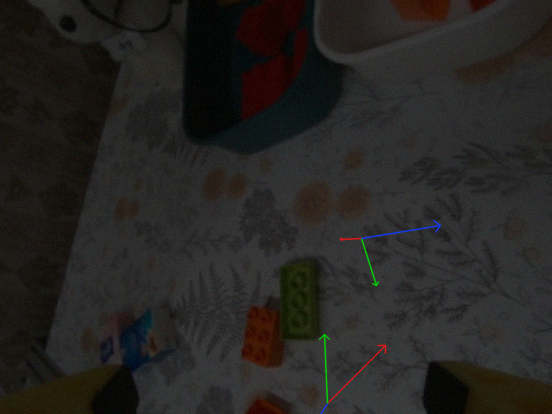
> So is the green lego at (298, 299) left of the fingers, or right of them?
right
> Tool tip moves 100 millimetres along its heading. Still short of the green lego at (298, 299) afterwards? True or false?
true
